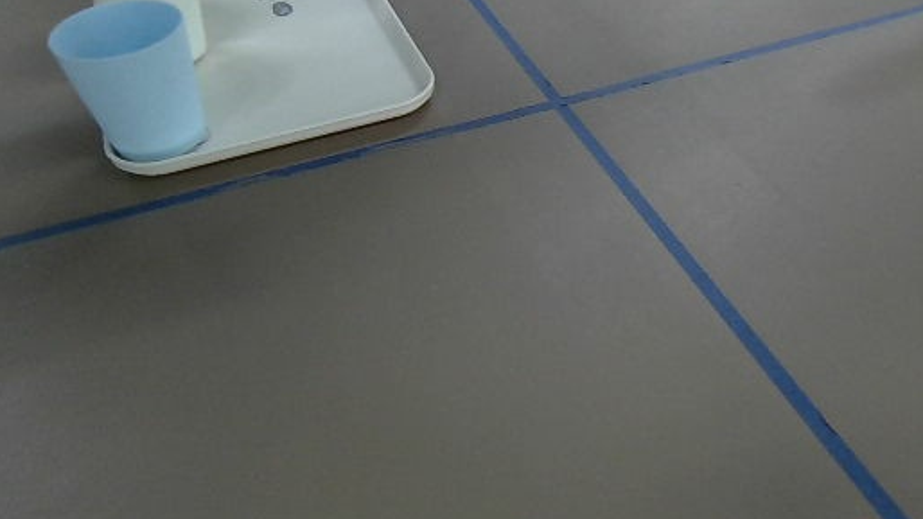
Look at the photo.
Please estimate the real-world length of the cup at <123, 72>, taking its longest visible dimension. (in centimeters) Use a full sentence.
The physical length of the cup at <123, 72> comes to roughly 10.0 cm.
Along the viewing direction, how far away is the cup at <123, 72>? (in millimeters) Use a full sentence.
In this image, the depth of the cup at <123, 72> is roughly 485 mm.
